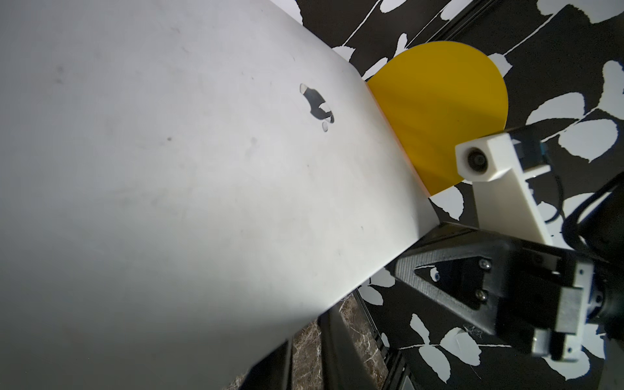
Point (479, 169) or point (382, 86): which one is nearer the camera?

point (479, 169)

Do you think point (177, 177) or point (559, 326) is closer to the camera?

point (177, 177)

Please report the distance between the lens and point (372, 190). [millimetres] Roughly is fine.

153

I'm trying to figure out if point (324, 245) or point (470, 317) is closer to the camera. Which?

point (324, 245)

